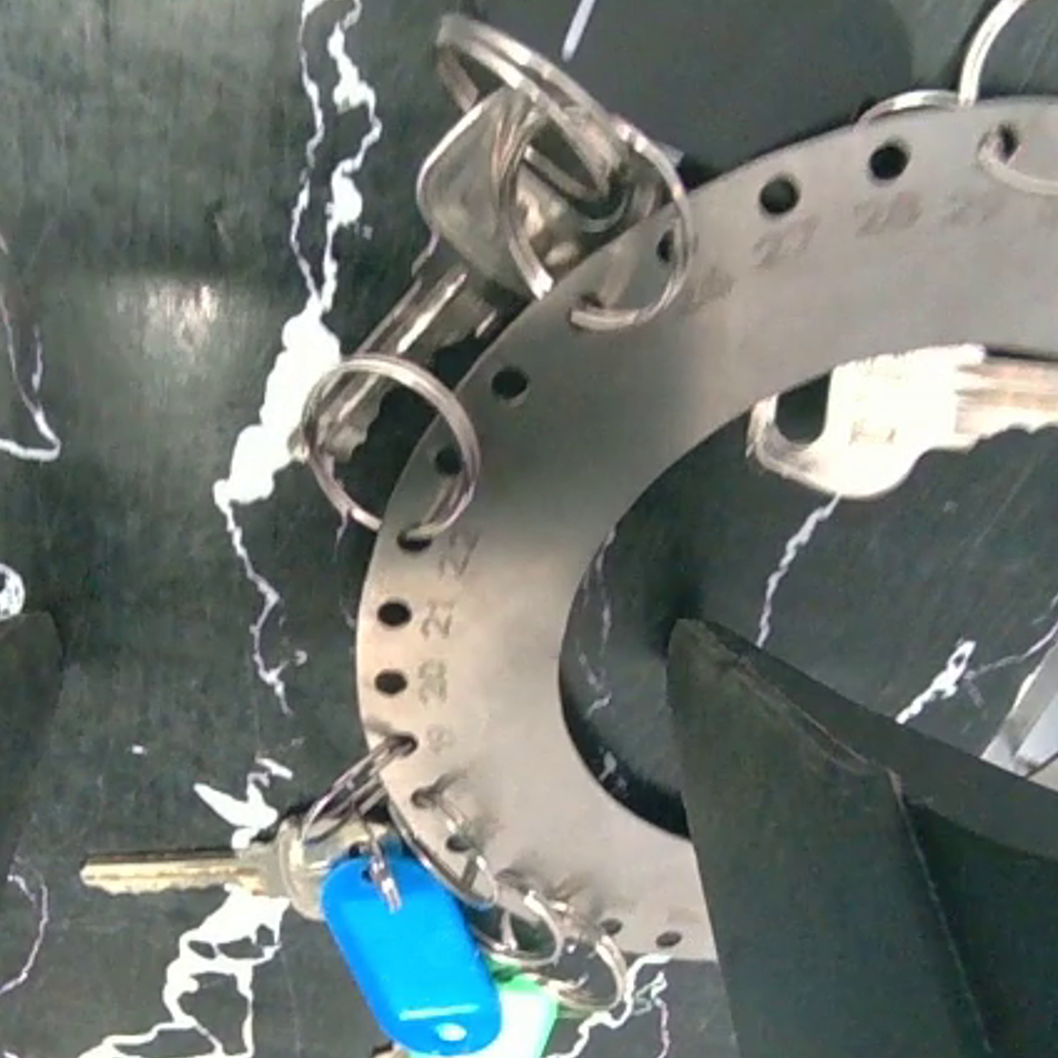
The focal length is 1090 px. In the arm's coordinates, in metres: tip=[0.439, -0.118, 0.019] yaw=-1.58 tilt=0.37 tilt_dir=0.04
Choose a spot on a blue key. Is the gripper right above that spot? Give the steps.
Blue key: at (412, 956)
Where the gripper would land: (354, 640)
Gap right in the picture ≈ 0.009 m
Gap up in the picture ≈ -0.063 m
Picture right, in the arm's axes = (cos(yaw), sin(yaw)) = (cos(-1.58), sin(-1.58)) = (-0.009, -1.000)
Picture up, in the arm's axes = (-sin(yaw), cos(yaw)) = (1.000, -0.009)
Move = gap right · picture right + gap up · picture up = 0.009 · (-0.009, -1.000) + (-0.063) · (1.000, -0.009) = (-0.063, -0.008) m
Target = tip + move = (0.439, -0.118) + (-0.063, -0.008) = (0.376, -0.126) m
Length of the move = √((-0.063)² + (-0.008)²) = 0.064 m
Lined up (within 0.02 m)? 0.064 ≥ 0.02, so no
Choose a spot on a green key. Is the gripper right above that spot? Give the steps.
Green key: at (522, 1031)
Where the gripper would land: (354, 640)
Gap right in the picture ≈ 0.028 m
Gap up in the picture ≈ -0.085 m
Picture right, in the arm's axes = (cos(yaw), sin(yaw)) = (cos(-1.58), sin(-1.58)) = (-0.009, -1.000)
Picture up, in the arm's axes = (-sin(yaw), cos(yaw)) = (1.000, -0.009)
Move = gap right · picture right + gap up · picture up = 0.028 · (-0.009, -1.000) + (-0.085) · (1.000, -0.009) = (-0.085, -0.027) m
Target = tip + move = (0.439, -0.118) + (-0.085, -0.027) = (0.354, -0.145) m
Length of the move = √((-0.085)² + (-0.027)²) = 0.089 m
Lined up (within 0.02 m)? 0.089 ≥ 0.02, so no
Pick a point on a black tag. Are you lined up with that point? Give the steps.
Black tag: at (729, 41)
Where the gripper would land: (354, 640)
Gap right in the picture ≈ 0.041 m
Gap up in the picture ≈ 0.076 m
Picture right, in the arm's axes = (cos(yaw), sin(yaw)) = (cos(-1.58), sin(-1.58)) = (-0.009, -1.000)
Picture up, in the arm's axes = (-sin(yaw), cos(yaw)) = (1.000, -0.009)
Move = gap right · picture right + gap up · picture up = 0.041 · (-0.009, -1.000) + 0.076 · (1.000, -0.009) = (0.076, -0.042) m
Target = tip + move = (0.439, -0.118) + (0.076, -0.042) = (0.515, -0.160) m
Length of the move = √(0.076² + (-0.042)²) = 0.087 m
Lined up (within 0.02 m)? 0.087 ≥ 0.02, so no
